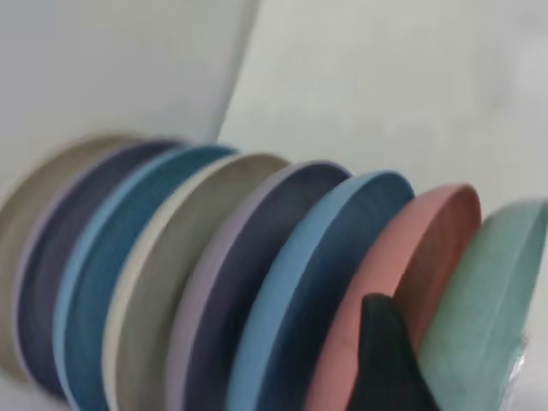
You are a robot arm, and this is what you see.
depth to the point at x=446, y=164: 41.1 cm
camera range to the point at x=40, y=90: 35.0 cm
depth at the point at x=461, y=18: 43.4 cm
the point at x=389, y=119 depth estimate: 44.0 cm
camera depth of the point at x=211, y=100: 48.3 cm
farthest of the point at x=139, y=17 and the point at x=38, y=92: the point at x=139, y=17
